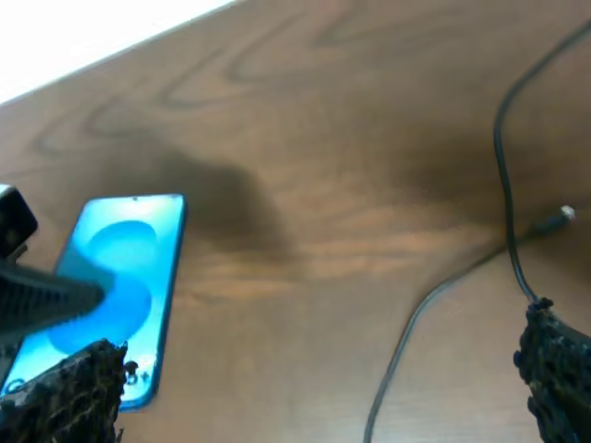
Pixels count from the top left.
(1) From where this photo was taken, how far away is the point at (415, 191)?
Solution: 32.9 centimetres
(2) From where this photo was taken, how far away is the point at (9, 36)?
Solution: 48.5 centimetres
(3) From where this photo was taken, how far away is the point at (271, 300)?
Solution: 34.6 centimetres
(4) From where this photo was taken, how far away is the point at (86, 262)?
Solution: 25.1 centimetres
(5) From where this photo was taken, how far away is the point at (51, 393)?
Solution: 7.3 centimetres
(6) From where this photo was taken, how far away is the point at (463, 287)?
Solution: 29.4 centimetres
